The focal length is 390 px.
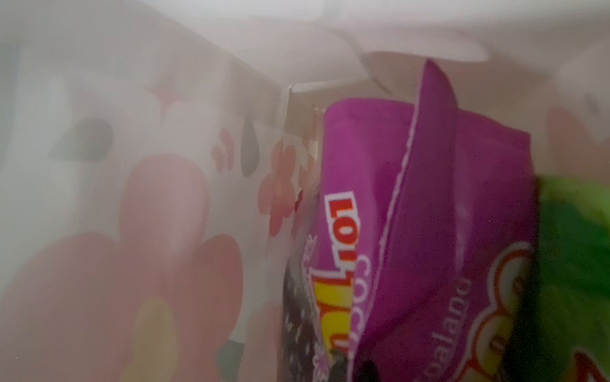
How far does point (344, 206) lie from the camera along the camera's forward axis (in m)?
0.10

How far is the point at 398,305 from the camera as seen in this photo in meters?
0.09

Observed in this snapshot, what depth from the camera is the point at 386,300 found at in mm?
90

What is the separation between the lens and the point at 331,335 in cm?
9.9

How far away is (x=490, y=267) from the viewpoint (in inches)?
3.99

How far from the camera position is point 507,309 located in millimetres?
104
